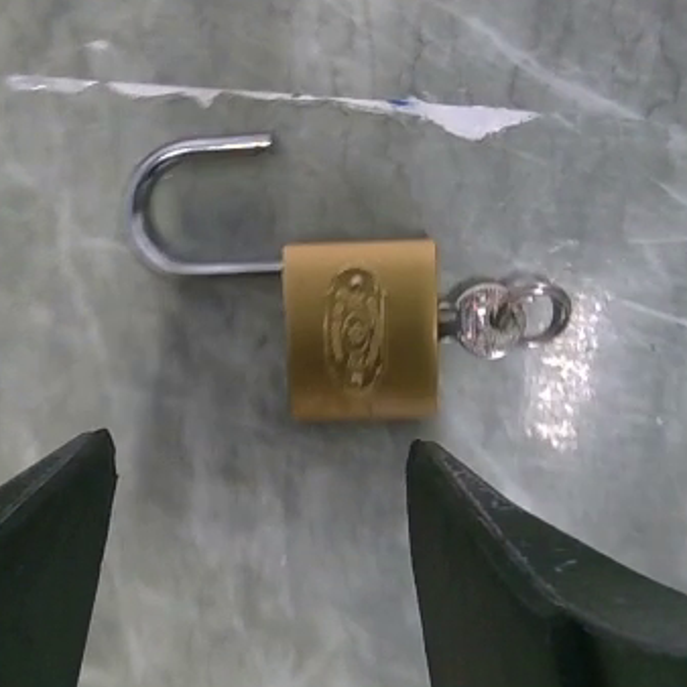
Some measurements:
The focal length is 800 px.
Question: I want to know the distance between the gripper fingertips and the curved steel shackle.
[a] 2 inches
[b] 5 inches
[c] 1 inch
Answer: a

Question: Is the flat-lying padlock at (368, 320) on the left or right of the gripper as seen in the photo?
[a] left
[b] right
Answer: b

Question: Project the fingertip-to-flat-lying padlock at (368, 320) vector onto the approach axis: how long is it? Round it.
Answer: 1 inch

